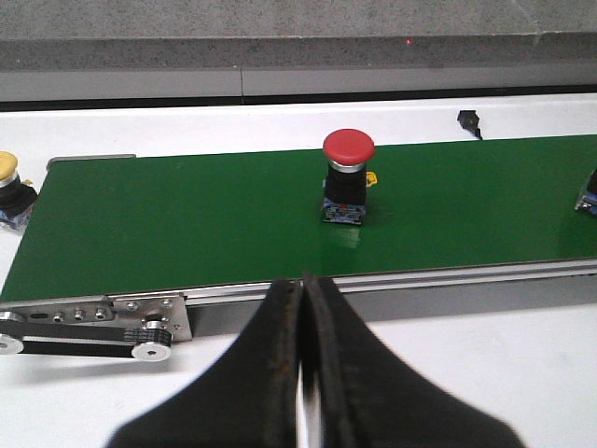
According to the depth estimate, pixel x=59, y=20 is 54.5 cm from the camera.
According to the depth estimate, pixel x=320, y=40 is 54.4 cm from the camera.
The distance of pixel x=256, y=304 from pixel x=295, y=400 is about 33.5 cm.
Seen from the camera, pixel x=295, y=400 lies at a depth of 7.7 cm.
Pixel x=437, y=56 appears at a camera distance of 57.9 cm.
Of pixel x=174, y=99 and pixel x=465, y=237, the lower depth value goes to pixel x=465, y=237.
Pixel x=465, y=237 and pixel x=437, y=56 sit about 29.9 cm from each other.
